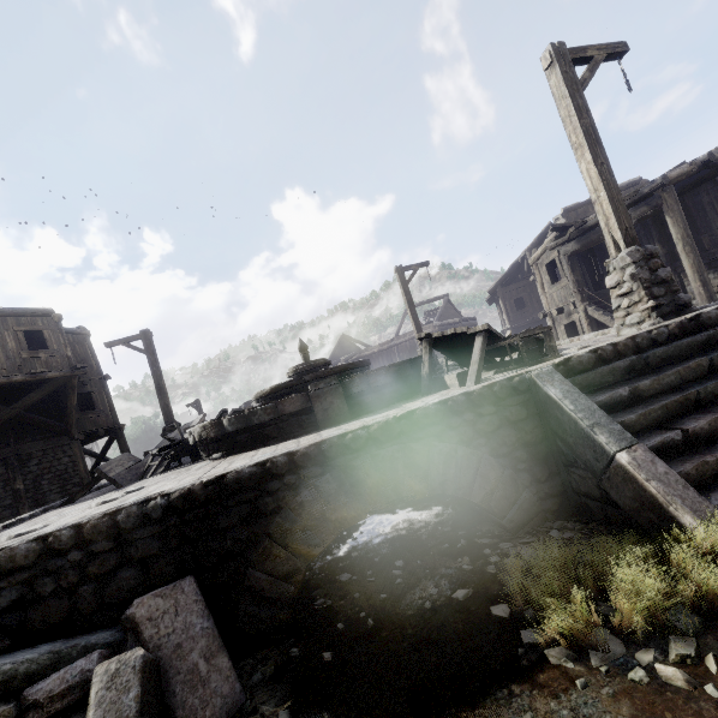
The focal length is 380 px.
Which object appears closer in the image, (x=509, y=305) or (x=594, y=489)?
(x=594, y=489)

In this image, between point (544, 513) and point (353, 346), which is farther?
point (353, 346)

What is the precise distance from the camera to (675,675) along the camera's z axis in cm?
204

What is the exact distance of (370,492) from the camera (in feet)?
12.7

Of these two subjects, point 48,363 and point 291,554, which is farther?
point 48,363

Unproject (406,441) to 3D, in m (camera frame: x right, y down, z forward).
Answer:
(0.51, 0.87, 4.04)

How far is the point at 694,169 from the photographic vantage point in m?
11.5

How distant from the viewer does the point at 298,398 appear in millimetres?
6808

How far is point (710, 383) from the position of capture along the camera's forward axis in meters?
4.03

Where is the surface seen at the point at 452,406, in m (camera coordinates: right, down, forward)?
(1.02, 0.52, 4.16)

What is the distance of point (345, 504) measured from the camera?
12.5 feet

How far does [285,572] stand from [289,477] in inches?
34.5

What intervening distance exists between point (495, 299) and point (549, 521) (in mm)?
29917

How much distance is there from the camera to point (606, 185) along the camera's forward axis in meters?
5.88

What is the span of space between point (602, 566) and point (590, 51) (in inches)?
302

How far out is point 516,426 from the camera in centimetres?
425

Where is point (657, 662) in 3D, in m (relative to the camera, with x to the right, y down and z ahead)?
(1.72, 1.75, 2.19)

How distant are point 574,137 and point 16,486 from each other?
22439 mm

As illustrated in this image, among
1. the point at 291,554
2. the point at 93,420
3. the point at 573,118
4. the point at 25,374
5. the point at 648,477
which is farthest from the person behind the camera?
the point at 93,420

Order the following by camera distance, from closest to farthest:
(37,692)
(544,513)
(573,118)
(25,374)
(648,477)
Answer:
1. (37,692)
2. (648,477)
3. (544,513)
4. (573,118)
5. (25,374)

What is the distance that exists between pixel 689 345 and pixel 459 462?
3207 mm

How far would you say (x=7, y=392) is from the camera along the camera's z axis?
17154 mm

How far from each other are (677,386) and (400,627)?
385cm
